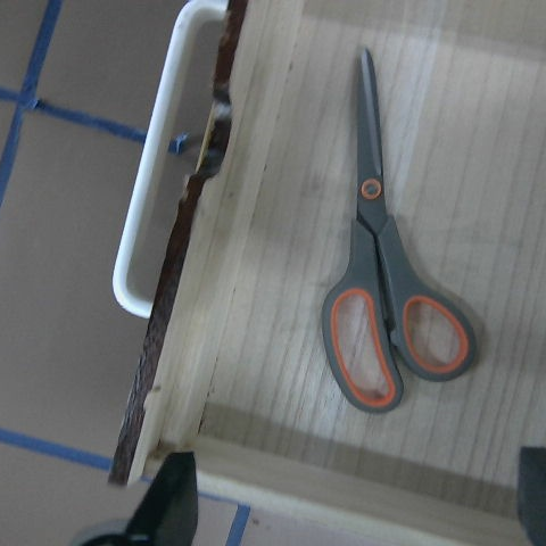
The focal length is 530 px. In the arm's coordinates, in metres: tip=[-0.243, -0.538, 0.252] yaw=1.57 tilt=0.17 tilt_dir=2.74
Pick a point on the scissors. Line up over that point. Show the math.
Scissors: at (381, 278)
Spot straight below the gripper: (321, 389)
Offset right in the picture ≈ 0.034 m
Offset up in the picture ≈ 0.061 m
Picture right, in the arm's axes = (cos(yaw), sin(yaw)) = (cos(1.57), sin(1.57)) = (0.001, 1.000)
Picture up, in the arm's axes = (-sin(yaw), cos(yaw)) = (-1.000, 0.001)
Move = offset right × picture right + offset up × picture up = 0.034 × (0.001, 1.000) + 0.061 × (-1.000, 0.001) = (-0.061, 0.034) m
New position = tip + move = (-0.243, -0.538) + (-0.061, 0.034) = (-0.304, -0.504) m
Distance to move = √((-0.061)² + 0.034²) = 0.070 m
Lined up to begin with (within 0.02 m)? 0.070 ≥ 0.02, so no
